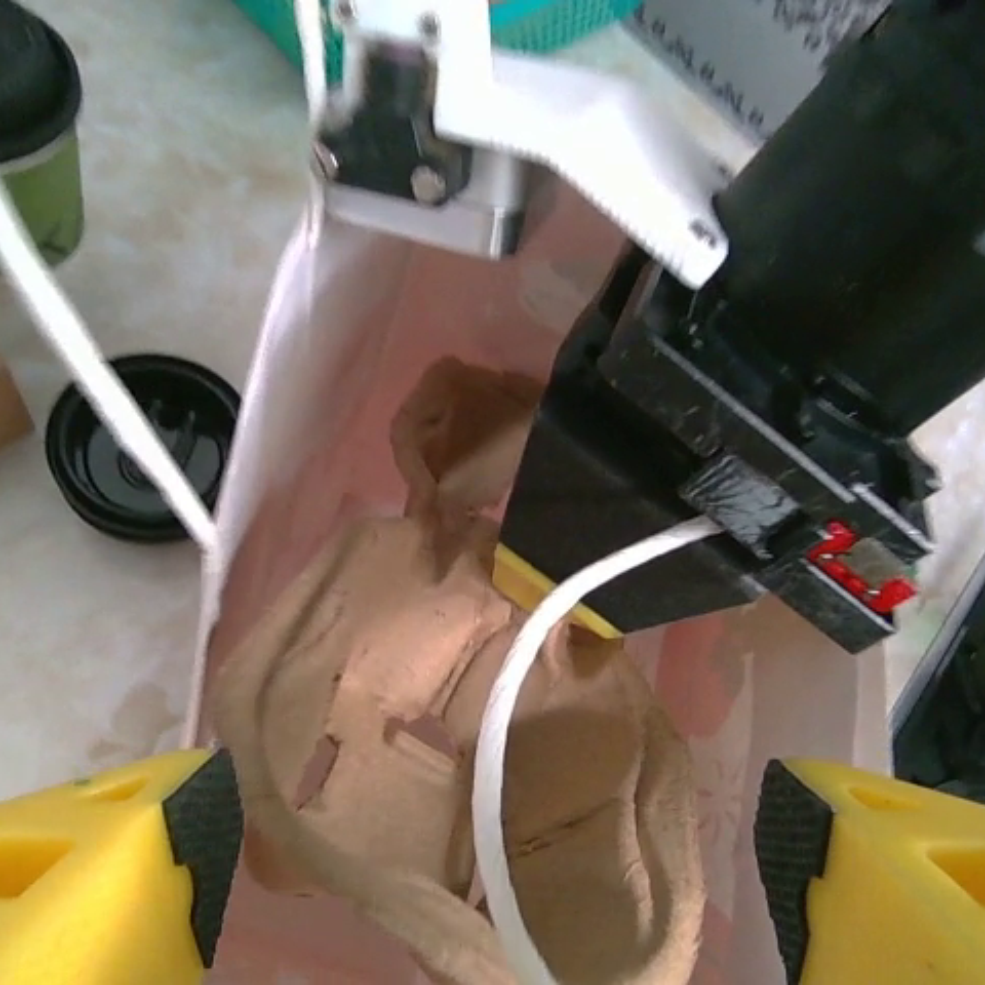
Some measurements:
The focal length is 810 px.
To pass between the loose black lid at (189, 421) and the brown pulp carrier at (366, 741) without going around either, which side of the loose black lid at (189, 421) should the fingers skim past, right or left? right
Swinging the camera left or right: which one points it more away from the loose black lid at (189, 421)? right
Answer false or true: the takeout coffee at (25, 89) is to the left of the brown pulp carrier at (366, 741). true
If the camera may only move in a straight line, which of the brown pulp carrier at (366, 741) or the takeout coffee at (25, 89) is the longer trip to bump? the takeout coffee
